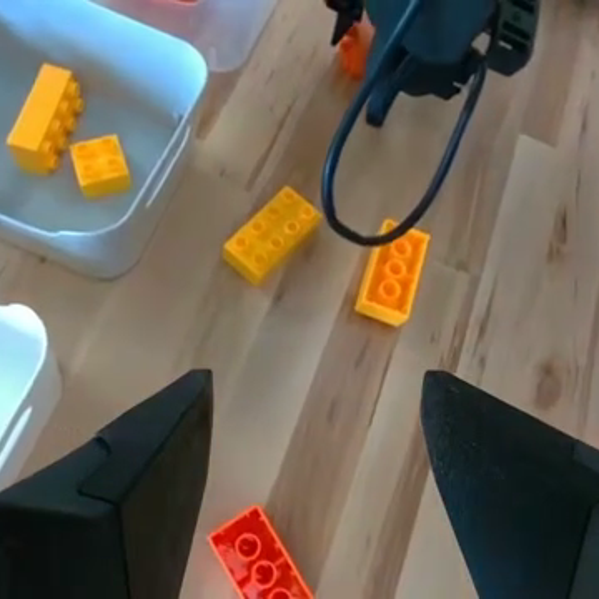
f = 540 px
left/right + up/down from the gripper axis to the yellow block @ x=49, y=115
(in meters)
0.155 left, 0.052 up
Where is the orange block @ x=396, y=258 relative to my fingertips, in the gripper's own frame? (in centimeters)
6.8 right, 3.8 down, 24.9 forward
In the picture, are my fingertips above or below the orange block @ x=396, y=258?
Below
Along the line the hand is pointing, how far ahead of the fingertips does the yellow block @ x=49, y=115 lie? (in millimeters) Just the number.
261
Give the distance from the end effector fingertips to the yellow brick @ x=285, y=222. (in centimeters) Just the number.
25.4
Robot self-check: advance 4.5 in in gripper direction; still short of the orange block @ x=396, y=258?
Yes
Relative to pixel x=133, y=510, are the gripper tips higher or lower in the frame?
Higher
